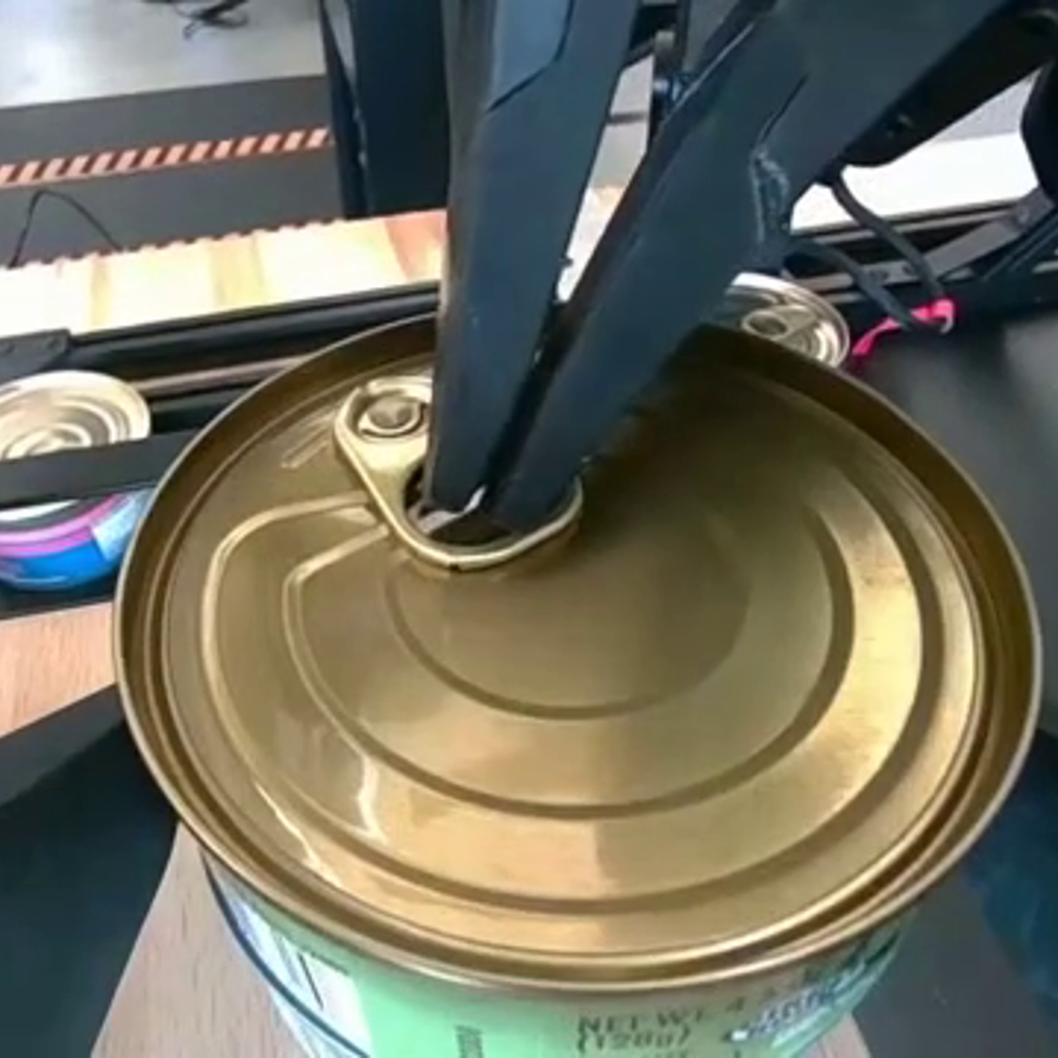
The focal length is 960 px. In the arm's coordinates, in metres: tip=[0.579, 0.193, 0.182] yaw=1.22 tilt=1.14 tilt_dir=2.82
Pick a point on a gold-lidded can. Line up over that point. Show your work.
Gold-lidded can: at (586, 677)
Where the gripper would land: (560, 703)
Offset right in the image: about 0.002 m
Offset up in the image: about -0.007 m (measured parallel to the ground, though from here the point appears above the landing spot)
Image right, in the arm's axes = (cos(yaw), sin(yaw)) = (cos(1.22), sin(1.22)) = (0.344, 0.939)
Image up, in the arm's axes = (-sin(yaw), cos(yaw)) = (-0.939, 0.344)
Move = offset right * image right + offset up * image up = 0.002 * (0.344, 0.939) + (-0.007) * (-0.939, 0.344) = (0.007, -0.001) m
Goal = tip + move = (0.579, 0.193) + (0.007, -0.001) = (0.586, 0.192) m
Length of the move = sqrt(0.007^2 + (-0.001)^2) = 0.007 m
Already lined up (within 0.02 m)? 0.007 < 0.02, so yes
